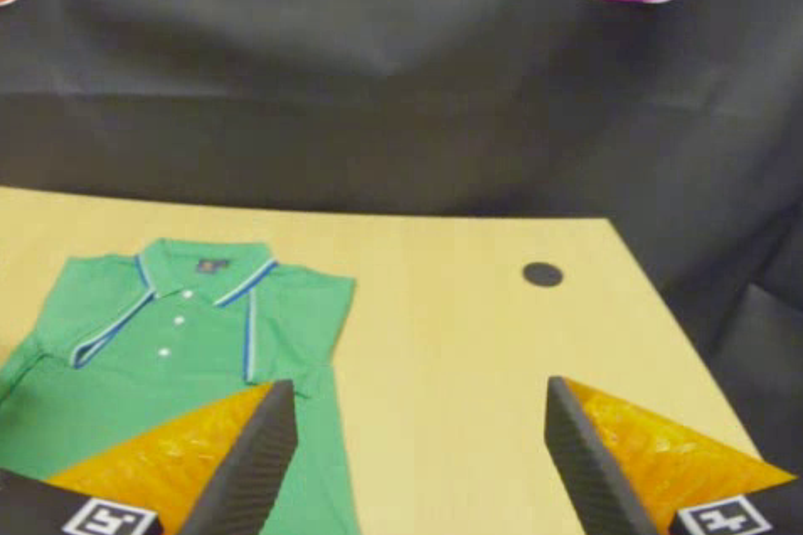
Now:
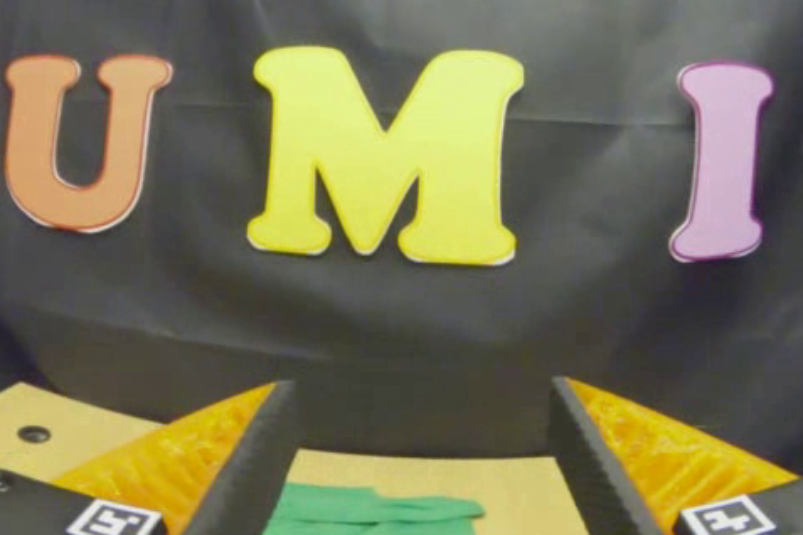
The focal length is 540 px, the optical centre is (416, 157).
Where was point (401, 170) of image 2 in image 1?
out of view
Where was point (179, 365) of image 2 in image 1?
[90, 126]
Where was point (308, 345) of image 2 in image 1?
[207, 82]
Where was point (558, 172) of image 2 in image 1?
out of view
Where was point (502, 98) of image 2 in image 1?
out of view
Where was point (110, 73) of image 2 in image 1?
out of view
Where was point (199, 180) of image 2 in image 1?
out of view
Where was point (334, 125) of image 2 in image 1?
out of view
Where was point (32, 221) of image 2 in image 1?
out of view
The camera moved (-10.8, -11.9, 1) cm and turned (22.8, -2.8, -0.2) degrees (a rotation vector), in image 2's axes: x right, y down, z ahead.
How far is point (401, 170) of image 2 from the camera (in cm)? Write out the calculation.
In image 1: out of view, so can't triangulate
Depth by eye ~ 69.2 cm
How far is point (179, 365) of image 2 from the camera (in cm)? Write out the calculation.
In image 1: (90, 126)
Lens distortion: too large to triangulate
Depth by eye ~ 68.2 cm
